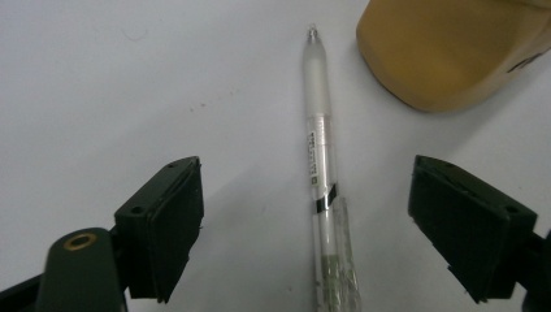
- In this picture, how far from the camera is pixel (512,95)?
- 5.5 inches
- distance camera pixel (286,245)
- 4.6 inches
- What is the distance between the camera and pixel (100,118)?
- 5.4 inches
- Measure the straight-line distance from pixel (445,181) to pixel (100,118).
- 5.8 inches
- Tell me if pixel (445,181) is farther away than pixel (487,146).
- no
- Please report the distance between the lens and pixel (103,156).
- 5.2 inches
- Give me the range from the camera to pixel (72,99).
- 5.5 inches
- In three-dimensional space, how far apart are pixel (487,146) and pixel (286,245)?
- 4.1 inches
